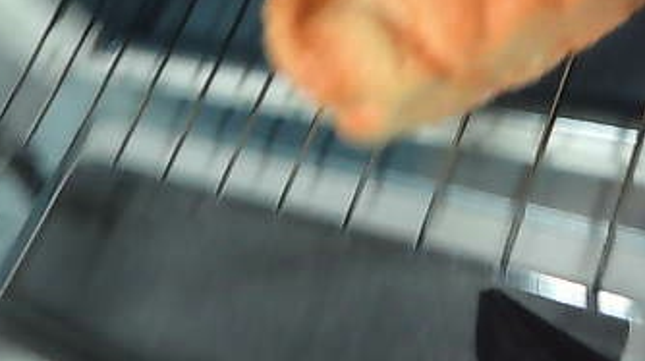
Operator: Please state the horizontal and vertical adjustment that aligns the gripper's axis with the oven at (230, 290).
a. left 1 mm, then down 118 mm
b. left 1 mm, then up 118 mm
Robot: a
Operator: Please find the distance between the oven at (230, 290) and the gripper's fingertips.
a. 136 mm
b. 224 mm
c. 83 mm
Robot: b
